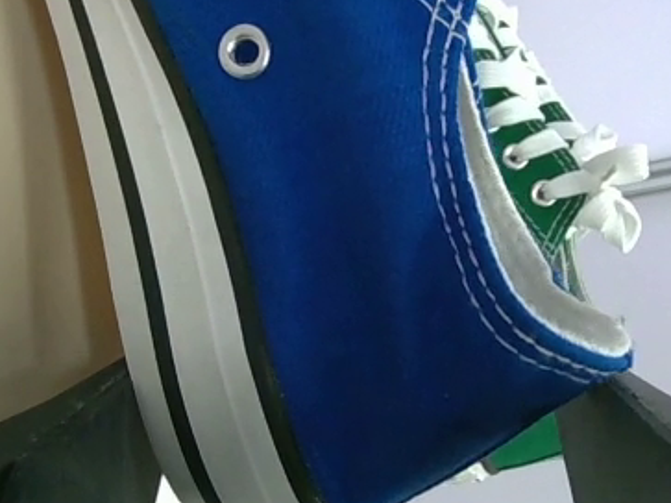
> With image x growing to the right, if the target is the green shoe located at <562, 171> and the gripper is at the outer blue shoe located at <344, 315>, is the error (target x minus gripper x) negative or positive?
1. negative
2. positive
2
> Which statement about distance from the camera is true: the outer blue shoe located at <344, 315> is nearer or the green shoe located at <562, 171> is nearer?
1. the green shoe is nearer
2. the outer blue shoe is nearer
2
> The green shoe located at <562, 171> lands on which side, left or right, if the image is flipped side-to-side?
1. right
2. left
2
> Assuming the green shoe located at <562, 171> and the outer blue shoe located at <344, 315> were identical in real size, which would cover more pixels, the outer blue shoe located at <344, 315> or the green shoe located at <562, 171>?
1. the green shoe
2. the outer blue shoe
2
